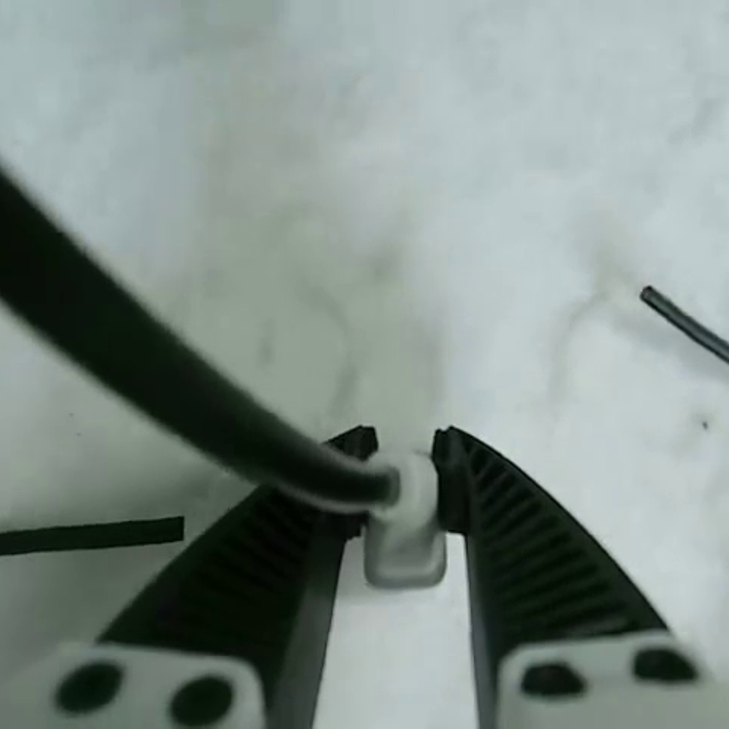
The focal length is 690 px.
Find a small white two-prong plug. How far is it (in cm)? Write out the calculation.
Location: (403, 547)
Endpoints: (369, 519), (438, 519)
Size in pixels = 438 - 369 = 69 px
True size: about 1.2 cm
Distance = focal length * true size / size in pixels = 690 * 1.2 / 69 = 12.0 cm
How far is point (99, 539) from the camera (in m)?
0.158
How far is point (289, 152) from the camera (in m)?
0.156
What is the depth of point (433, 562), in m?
0.124
